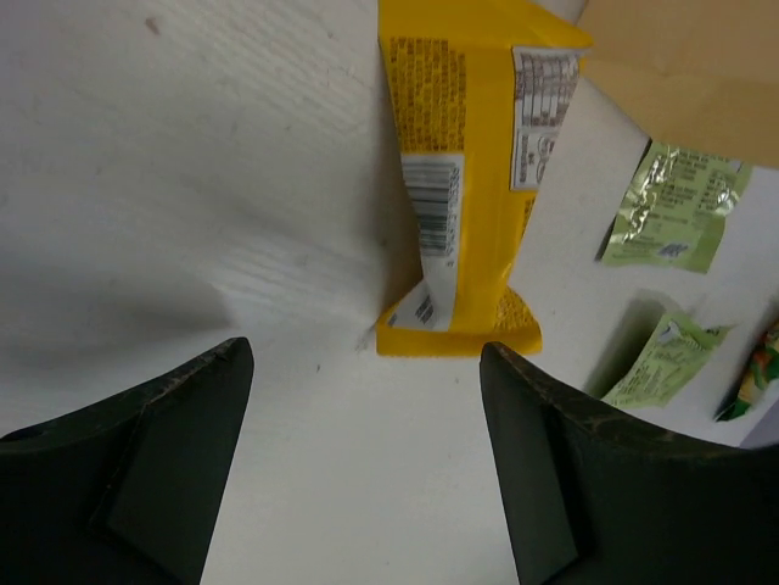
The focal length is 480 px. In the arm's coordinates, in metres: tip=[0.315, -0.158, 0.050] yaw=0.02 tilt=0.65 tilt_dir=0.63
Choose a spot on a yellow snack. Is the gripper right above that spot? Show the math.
Yellow snack: pixel (482, 73)
Going straight down, the gripper lands at: (317, 304)
Error right in the picture ~ 0.047 m
Error up in the picture ~ 0.076 m
Picture right, in the arm's axes = (cos(yaw), sin(yaw)) = (cos(0.02), sin(0.02)) = (1.000, 0.020)
Picture up, in the arm's axes = (-sin(yaw), cos(yaw)) = (-0.020, 1.000)
Move = error right * picture right + error up * picture up = 0.047 * (1.000, 0.020) + 0.076 * (-0.020, 1.000) = (0.045, 0.077) m
Target = tip + move = (0.315, -0.158) + (0.045, 0.077) = (0.360, -0.081) m
Distance to move = sqrt(0.045**2 + 0.077**2) = 0.089 m
Lined up (within 0.02 m)? 0.089 >= 0.02, so no
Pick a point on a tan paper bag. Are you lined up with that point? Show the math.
Tan paper bag: pixel (688, 66)
Going straight down, the gripper lands at: (317, 304)
Error right in the picture ~ 0.113 m
Error up in the picture ~ 0.077 m
Picture right, in the arm's axes = (cos(yaw), sin(yaw)) = (cos(0.02), sin(0.02)) = (1.000, 0.020)
Picture up, in the arm's axes = (-sin(yaw), cos(yaw)) = (-0.020, 1.000)
Move = error right * picture right + error up * picture up = 0.113 * (1.000, 0.020) + 0.077 * (-0.020, 1.000) = (0.111, 0.079) m
Target = tip + move = (0.315, -0.158) + (0.111, 0.079) = (0.426, -0.079) m
Distance to move = sqrt(0.111**2 + 0.079**2) = 0.136 m
Lined up (within 0.02 m)? 0.136 >= 0.02, so no
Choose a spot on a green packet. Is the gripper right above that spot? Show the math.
Green packet: pixel (683, 191)
Going straight down, the gripper lands at: (317, 304)
Error right in the picture ~ 0.200 m
Error up in the picture ~ 0.013 m
Picture right, in the arm's axes = (cos(yaw), sin(yaw)) = (cos(0.02), sin(0.02)) = (1.000, 0.020)
Picture up, in the arm's axes = (-sin(yaw), cos(yaw)) = (-0.020, 1.000)
Move = error right * picture right + error up * picture up = 0.200 * (1.000, 0.020) + 0.013 * (-0.020, 1.000) = (0.200, 0.017) m
Target = tip + move = (0.315, -0.158) + (0.200, 0.017) = (0.515, -0.141) m
Distance to move = sqrt(0.200**2 + 0.017**2) = 0.201 m
Lined up (within 0.02 m)? 0.201 >= 0.02, so no
